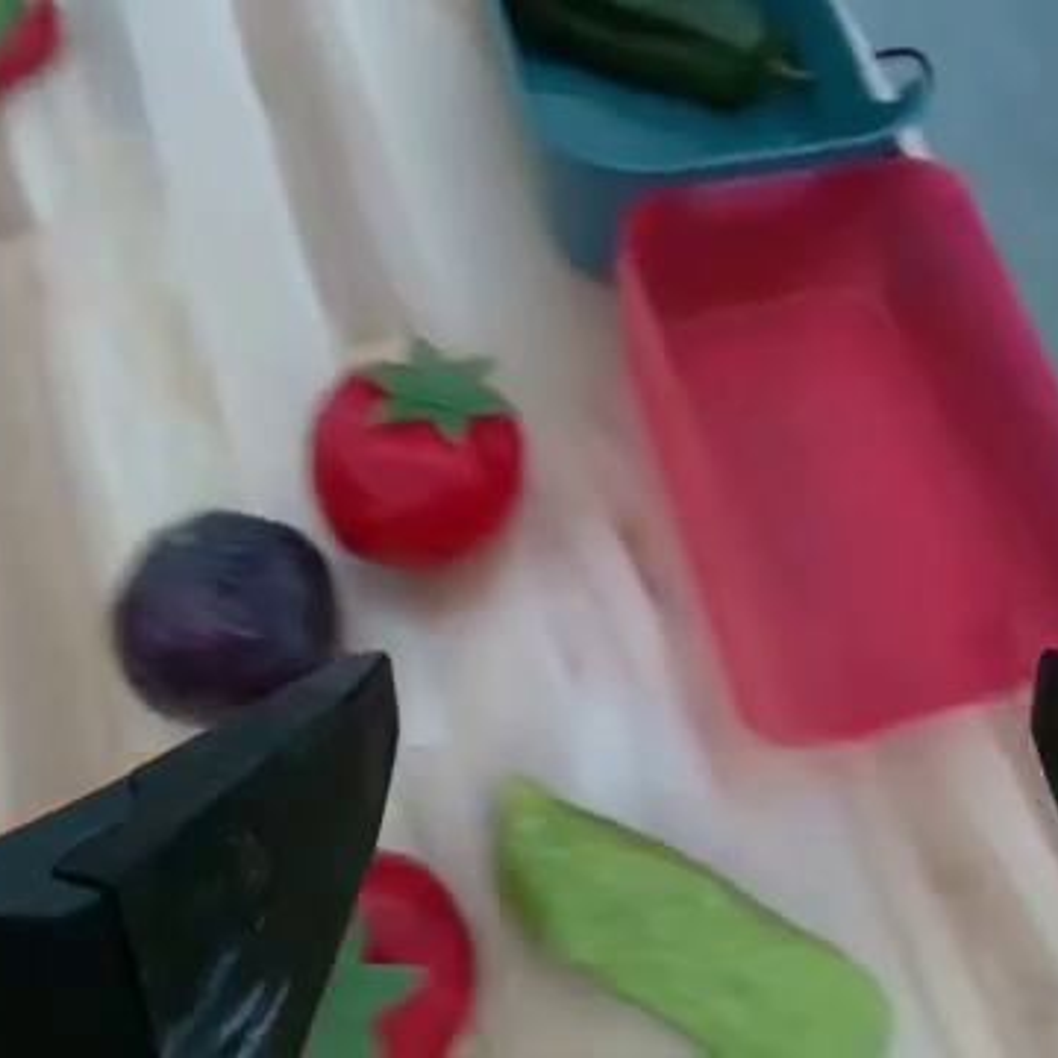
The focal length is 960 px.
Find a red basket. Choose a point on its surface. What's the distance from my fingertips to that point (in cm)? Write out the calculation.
Where the fingertips would meet: pixel (725, 697), depth ≈ 10.9 cm
Red basket: pixel (880, 439), depth ≈ 36.9 cm
Ahead = object depth - fingertip depth = 36.9 - 10.9 = 26.0 cm
Right of the fingertips ≈ 8.5 cm
Down from the fingertips ≈ -5.5 cm
Straight-line distance = sqrt(ahead^2 + right^2 + down^2) = sqrt(26.0^2 + 8.5^2 + (-5.5)^2) = 27.9 cm
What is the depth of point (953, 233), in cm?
33.7
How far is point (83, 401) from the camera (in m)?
0.336
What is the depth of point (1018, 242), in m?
1.481
